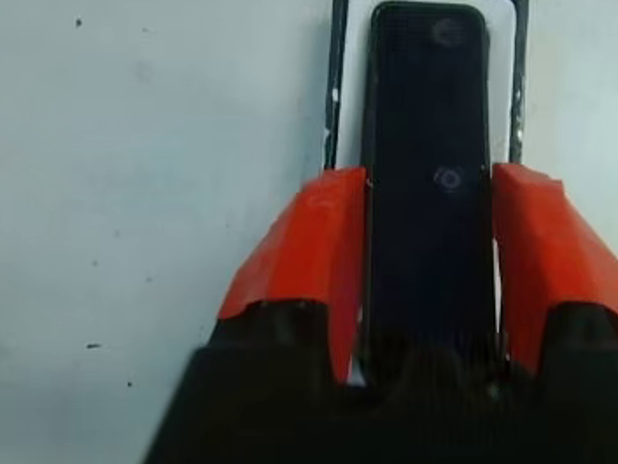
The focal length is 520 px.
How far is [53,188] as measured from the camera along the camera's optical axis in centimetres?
15.9

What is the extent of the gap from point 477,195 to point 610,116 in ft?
0.199

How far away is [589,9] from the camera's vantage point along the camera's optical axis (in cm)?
13.9

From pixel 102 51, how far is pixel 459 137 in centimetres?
10.4

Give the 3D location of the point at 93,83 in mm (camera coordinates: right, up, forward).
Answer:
(-58, 41, 159)

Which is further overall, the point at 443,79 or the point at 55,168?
the point at 55,168

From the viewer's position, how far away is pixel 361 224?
0.372ft

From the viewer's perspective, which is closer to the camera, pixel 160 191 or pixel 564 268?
pixel 564 268

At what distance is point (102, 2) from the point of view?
160 millimetres

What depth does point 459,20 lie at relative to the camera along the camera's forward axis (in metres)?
0.119

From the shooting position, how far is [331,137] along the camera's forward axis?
0.409 ft

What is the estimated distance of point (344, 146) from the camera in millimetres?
123

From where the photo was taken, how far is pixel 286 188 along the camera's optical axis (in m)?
0.150

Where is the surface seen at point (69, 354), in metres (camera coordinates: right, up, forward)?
(-0.062, -0.032, 0.156)

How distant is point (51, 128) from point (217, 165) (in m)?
0.046

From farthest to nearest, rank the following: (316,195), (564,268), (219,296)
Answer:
(219,296), (316,195), (564,268)

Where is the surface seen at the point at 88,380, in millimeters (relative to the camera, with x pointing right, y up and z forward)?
(-57, -39, 155)

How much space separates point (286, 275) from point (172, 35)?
0.103 m

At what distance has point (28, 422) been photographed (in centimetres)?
15.6

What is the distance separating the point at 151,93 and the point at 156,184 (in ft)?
0.083

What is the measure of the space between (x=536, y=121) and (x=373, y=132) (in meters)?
0.055

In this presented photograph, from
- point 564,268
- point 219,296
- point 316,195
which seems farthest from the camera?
point 219,296

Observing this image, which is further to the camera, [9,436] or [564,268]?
[9,436]
